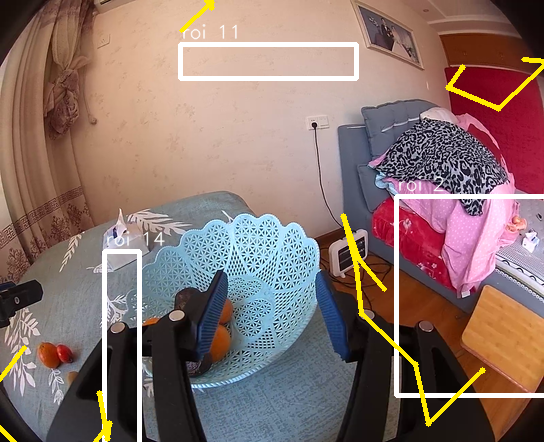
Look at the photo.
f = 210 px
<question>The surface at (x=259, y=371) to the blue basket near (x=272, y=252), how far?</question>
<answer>I'd say 5.5 inches.</answer>
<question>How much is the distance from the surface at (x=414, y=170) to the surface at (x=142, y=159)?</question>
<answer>Best guess: 60.5 inches.</answer>
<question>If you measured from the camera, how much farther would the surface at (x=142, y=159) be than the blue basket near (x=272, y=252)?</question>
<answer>About 28.2 inches.</answer>
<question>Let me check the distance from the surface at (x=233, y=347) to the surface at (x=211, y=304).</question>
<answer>My estimate is 4.6 inches.</answer>
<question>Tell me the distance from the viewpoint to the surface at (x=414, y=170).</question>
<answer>It's roughly 38.4 inches from the lens.</answer>
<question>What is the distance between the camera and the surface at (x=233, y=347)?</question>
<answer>Looks like 6.8 inches.</answer>
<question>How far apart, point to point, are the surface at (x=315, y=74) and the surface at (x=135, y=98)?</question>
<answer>~45.1 inches</answer>
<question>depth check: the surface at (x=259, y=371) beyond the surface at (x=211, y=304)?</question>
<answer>Yes.</answer>
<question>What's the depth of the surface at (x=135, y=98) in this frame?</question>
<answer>That's 32.5 inches.</answer>
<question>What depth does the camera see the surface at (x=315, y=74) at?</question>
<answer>The surface at (x=315, y=74) sits about 45.0 inches away.</answer>
